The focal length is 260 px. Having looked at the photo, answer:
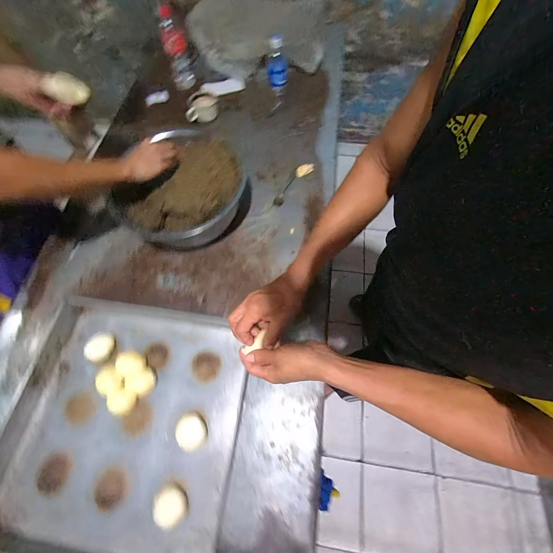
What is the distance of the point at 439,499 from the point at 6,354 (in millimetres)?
1587

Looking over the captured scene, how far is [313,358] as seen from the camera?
15.05 inches

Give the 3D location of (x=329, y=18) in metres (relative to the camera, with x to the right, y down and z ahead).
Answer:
(0.230, -1.119, 1.132)

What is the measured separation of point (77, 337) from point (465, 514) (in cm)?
154.6

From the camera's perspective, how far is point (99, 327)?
2.163ft

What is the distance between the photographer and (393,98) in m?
1.50

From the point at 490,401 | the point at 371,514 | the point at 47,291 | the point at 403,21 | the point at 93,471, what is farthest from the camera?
the point at 403,21

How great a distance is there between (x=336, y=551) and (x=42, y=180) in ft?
5.03

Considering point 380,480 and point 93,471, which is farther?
point 380,480

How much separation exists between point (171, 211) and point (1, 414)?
22.06 inches

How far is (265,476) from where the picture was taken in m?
0.52

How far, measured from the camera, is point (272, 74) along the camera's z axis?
0.94 m

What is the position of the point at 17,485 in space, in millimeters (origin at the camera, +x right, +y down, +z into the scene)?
(-511, 412, 516)

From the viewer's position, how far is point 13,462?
529 millimetres

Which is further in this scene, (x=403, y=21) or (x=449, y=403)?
(x=403, y=21)

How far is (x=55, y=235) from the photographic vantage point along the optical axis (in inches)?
28.38

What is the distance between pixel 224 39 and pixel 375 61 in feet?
2.50

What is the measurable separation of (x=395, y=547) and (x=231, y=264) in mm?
1274

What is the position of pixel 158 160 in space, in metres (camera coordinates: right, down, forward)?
(-0.296, -0.293, 0.658)

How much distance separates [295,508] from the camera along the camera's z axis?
49.6 centimetres

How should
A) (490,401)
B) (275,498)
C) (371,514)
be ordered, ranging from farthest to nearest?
1. (371,514)
2. (275,498)
3. (490,401)

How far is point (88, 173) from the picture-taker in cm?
57.6
